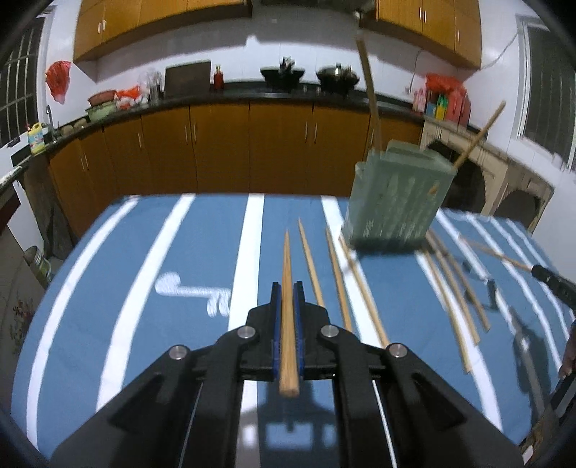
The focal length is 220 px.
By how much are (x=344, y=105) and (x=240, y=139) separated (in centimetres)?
68.6

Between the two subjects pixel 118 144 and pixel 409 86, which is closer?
pixel 118 144

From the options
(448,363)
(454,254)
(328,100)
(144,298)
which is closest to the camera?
(448,363)

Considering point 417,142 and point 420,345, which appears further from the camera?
point 417,142

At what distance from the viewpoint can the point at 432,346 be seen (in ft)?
0.605

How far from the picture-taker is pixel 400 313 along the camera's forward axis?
0.223 metres

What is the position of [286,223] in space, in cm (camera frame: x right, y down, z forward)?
(-0.2, -1.7, 34.3)

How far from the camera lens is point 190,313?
0.686ft

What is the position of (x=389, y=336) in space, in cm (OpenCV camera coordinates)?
(10.9, 10.8, 20.0)

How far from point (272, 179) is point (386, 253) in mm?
1276

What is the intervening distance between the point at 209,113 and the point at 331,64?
1098mm

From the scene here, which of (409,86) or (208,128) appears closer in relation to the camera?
(208,128)

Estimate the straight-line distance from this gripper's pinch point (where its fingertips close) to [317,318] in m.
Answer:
0.048

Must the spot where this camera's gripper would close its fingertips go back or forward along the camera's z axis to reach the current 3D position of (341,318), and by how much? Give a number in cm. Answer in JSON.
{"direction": "forward", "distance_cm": 8.8}

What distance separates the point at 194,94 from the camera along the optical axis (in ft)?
4.676

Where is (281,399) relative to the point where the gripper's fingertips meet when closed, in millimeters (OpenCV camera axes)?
(-5, 105, 19)

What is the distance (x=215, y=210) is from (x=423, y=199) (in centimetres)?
32.0

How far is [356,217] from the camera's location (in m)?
0.279

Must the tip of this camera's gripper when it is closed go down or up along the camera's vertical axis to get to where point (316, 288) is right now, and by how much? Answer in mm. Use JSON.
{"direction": "down", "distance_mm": 26}

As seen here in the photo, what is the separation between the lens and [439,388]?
4.3 cm

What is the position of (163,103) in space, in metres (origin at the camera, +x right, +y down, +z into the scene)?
(-0.812, -0.856, 1.089)

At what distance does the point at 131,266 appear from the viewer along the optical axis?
0.246 m

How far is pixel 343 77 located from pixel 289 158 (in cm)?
70.1

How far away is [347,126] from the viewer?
1.250 metres

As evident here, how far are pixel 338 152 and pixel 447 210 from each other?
1.055 metres

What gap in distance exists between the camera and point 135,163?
129.8 cm

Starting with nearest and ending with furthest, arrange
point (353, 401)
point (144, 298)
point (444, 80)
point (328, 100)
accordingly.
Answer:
point (353, 401) → point (144, 298) → point (328, 100) → point (444, 80)
